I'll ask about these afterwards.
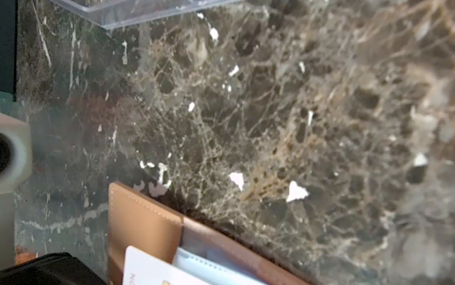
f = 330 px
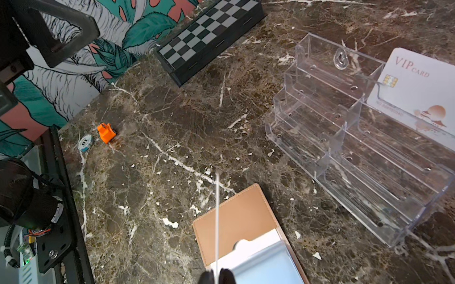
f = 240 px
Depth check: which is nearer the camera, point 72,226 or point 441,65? Point 441,65 is closest.
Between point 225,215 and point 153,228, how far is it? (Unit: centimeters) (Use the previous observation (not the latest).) Close to 4.1 centimeters.
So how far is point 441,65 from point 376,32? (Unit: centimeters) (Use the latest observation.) Around 22.9 centimeters, point to point.
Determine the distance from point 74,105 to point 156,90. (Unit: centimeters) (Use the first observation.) Straight line: 11.8 centimeters.
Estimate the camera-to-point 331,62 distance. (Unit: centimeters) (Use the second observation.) 30.0 centimeters, roughly.
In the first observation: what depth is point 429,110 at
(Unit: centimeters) Depth: 7.1 centimeters.
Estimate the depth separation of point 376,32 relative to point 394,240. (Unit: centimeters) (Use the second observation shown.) Looks like 15.5 centimeters.
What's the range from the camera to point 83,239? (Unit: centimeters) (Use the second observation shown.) It's 40.6 centimeters away.
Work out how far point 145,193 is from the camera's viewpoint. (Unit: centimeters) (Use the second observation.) I'd say 40.7 centimeters.
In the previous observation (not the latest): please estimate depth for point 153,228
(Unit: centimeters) Roughly 15.1 centimeters from the viewpoint.
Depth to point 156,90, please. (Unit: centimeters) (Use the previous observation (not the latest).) Looks like 17.2 centimeters.
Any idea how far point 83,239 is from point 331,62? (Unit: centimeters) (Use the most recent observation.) The distance is about 46.1 centimeters.
